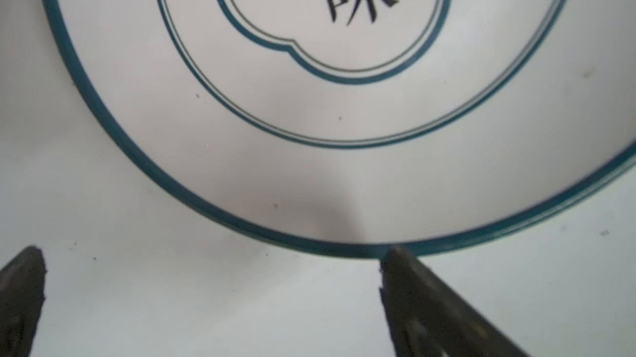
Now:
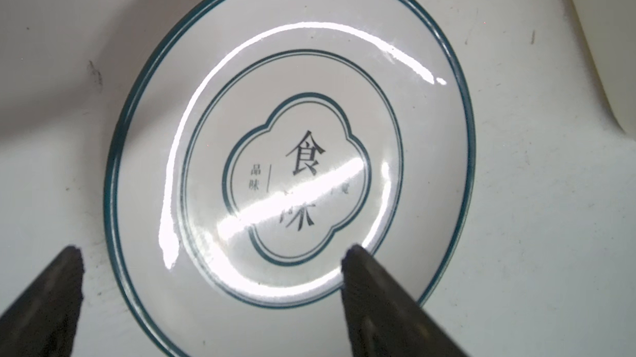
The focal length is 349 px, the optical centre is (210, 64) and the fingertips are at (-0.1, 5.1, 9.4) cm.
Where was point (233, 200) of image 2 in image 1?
[244, 19]
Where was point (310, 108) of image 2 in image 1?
out of view
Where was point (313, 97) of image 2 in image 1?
out of view
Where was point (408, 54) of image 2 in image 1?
out of view
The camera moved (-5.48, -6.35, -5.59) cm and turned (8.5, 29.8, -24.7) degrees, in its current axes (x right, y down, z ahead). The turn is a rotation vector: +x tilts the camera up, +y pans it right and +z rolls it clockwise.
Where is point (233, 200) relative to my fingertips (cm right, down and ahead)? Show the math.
Match in image 1: (244, 19)
Lens distortion: small
Without the rotation = (244, 19) rotated by (-8.5, -29.8, 24.7) degrees = (65, 47)
Shift in x = 65 - 233 = -168 px
Pixels from centre = 65 - 210 = -145 px
Depth = (focal length × move right - pixels from centre × move ahead) / shift = (349 × (-5.48) - (-145) × (-5.59)) / (-168) = (-1912.52 - 810.55) / (-168) = -2723.07 / (-168) = 16.2 cm
Right of the camera ≈ 1.0 cm
Down from the camera ≈ 5.9 cm
From the fingertips = (right, down, depth) - fingertips = (1.0, 5.9, 16.2) - (-0.1, 5.1, 9.4) = (1.1, 0.8, 6.8) cm
Would the fingertips close on that exact spot? no
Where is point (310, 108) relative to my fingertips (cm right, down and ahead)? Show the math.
Match in image 1: out of view, so can't triangulate
Depth ≈ 16.9 cm
Right of the camera = (x - centre x) × depth / focal length = (310 - 210) × 16.9 / 349 = 4.8 cm
Down from the camera = (y - centre y) × depth / focal length = (108 - 64) × 16.9 / 349 = 2.1 cm
From the fingertips = (right, down, depth) - fingertips = (4.8, 2.1, 16.9) - (-0.1, 5.1, 9.4) = (4.9, -3.0, 7.5) cm
Would the fingertips close on that exact spot? no
